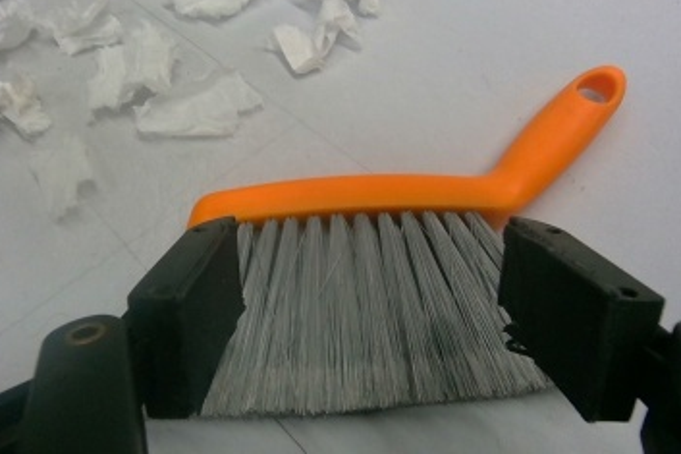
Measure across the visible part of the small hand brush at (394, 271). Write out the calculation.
Actual size ≈ 7.7 cm
Opposite edges: (363, 177), (437, 401)
Size in the image = √((437 - 363)² + (401 - 177)²) = 236 px
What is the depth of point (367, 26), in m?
0.232
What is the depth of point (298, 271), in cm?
13.3
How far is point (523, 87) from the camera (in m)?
0.207
